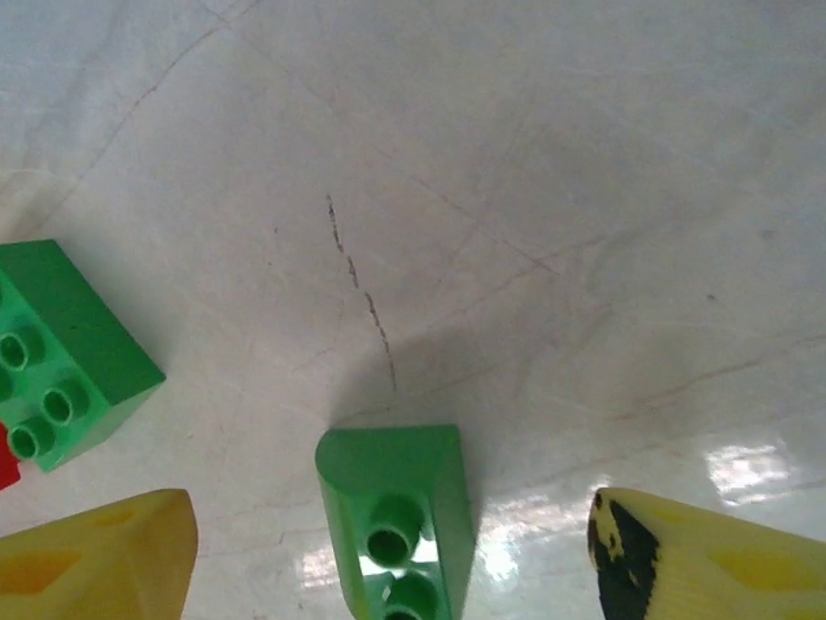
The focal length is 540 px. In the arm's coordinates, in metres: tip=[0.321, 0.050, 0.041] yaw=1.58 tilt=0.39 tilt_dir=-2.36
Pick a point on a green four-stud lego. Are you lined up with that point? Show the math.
Green four-stud lego: at (48, 354)
Spot straight below the gripper: (391, 516)
Error right in the picture ~ -0.084 m
Error up in the picture ~ 0.022 m
Picture right, in the arm's axes = (cos(yaw), sin(yaw)) = (cos(1.58), sin(1.58)) = (-0.009, 1.000)
Picture up, in the arm's axes = (-sin(yaw), cos(yaw)) = (-1.000, -0.009)
Move = error right * picture right + error up * picture up = -0.084 * (-0.009, 1.000) + 0.022 * (-1.000, -0.009) = (-0.021, -0.084) m
Goal = tip + move = (0.321, 0.050) + (-0.021, -0.084) = (0.300, -0.034) m
Distance to move = sqrt((-0.021)**2 + (-0.084)**2) = 0.087 m
Lined up (within 0.02 m)? 0.087 >= 0.02, so no
